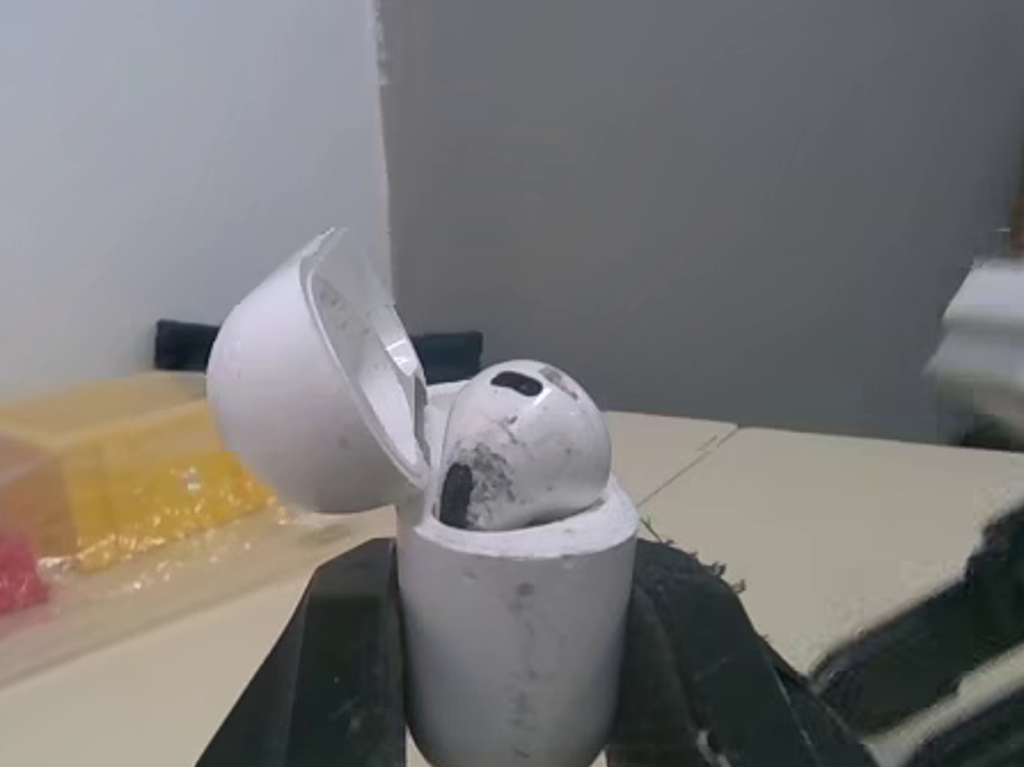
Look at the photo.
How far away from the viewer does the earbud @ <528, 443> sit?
approximately 7.1 centimetres
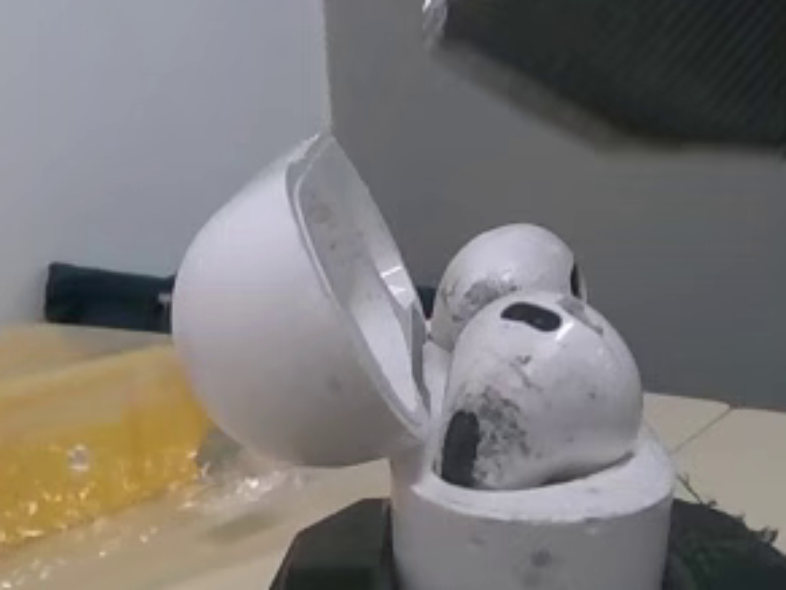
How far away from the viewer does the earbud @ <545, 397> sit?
approximately 7.0 centimetres
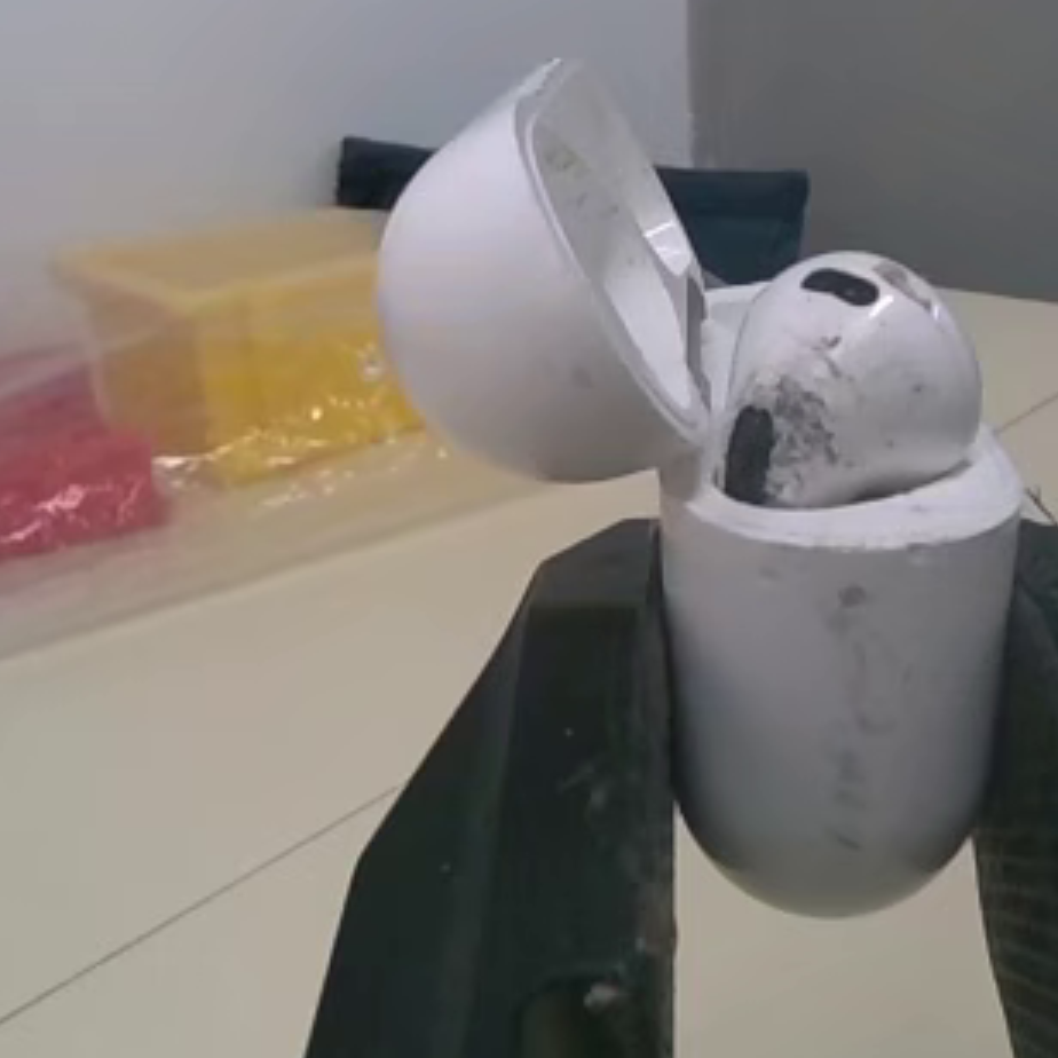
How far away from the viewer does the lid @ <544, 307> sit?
approximately 6.8 centimetres
